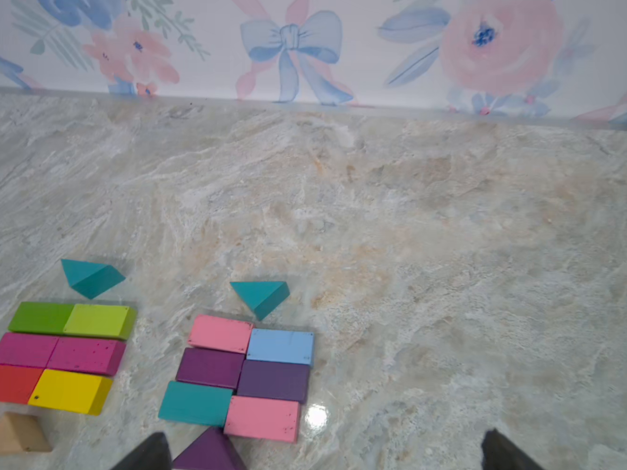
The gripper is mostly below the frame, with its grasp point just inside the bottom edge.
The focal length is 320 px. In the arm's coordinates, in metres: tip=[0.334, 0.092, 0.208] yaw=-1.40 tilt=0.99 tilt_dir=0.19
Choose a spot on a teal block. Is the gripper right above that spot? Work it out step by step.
Teal block: at (195, 404)
Spot straight below the gripper: (340, 459)
Offset right in the image ≈ -0.127 m
Offset up in the image ≈ 0.039 m
Image right, in the arm's axes = (cos(yaw), sin(yaw)) = (cos(-1.40), sin(-1.40)) = (0.170, -0.985)
Image up, in the arm's axes = (-sin(yaw), cos(yaw)) = (0.985, 0.170)
Move = offset right · image right + offset up · image up = -0.127 · (0.170, -0.985) + 0.039 · (0.985, 0.170) = (0.017, 0.132) m
New position = tip + move = (0.334, 0.092) + (0.017, 0.132) = (0.351, 0.224) m
Length of the move = √(0.017² + 0.132²) = 0.133 m
Lined up (within 0.02 m)? 0.133 ≥ 0.02, so no
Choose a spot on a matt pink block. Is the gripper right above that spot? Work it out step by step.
Matt pink block: at (258, 417)
Spot straight below the gripper: (340, 459)
Offset right in the image ≈ -0.070 m
Offset up in the image ≈ 0.028 m
Image right, in the arm's axes = (cos(yaw), sin(yaw)) = (cos(-1.40), sin(-1.40)) = (0.170, -0.985)
Image up, in the arm's axes = (-sin(yaw), cos(yaw)) = (0.985, 0.170)
Move = offset right · image right + offset up · image up = -0.070 · (0.170, -0.985) + 0.028 · (0.985, 0.170) = (0.016, 0.074) m
New position = tip + move = (0.334, 0.092) + (0.016, 0.074) = (0.350, 0.166) m
Length of the move = √(0.016² + 0.074²) = 0.076 m
Lined up (within 0.02 m)? 0.076 ≥ 0.02, so no
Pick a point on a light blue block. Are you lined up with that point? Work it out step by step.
Light blue block: at (286, 346)
Spot straight below the gripper: (340, 459)
Offset right in the image ≈ -0.050 m
Offset up in the image ≈ 0.086 m
Image right, in the arm's axes = (cos(yaw), sin(yaw)) = (cos(-1.40), sin(-1.40)) = (0.170, -0.985)
Image up, in the arm's axes = (-sin(yaw), cos(yaw)) = (0.985, 0.170)
Move = offset right · image right + offset up · image up = -0.050 · (0.170, -0.985) + 0.086 · (0.985, 0.170) = (0.076, 0.064) m
New position = tip + move = (0.334, 0.092) + (0.076, 0.064) = (0.410, 0.156) m
Length of the move = √(0.076² + 0.064²) = 0.099 m
Lined up (within 0.02 m)? 0.099 ≥ 0.02, so no
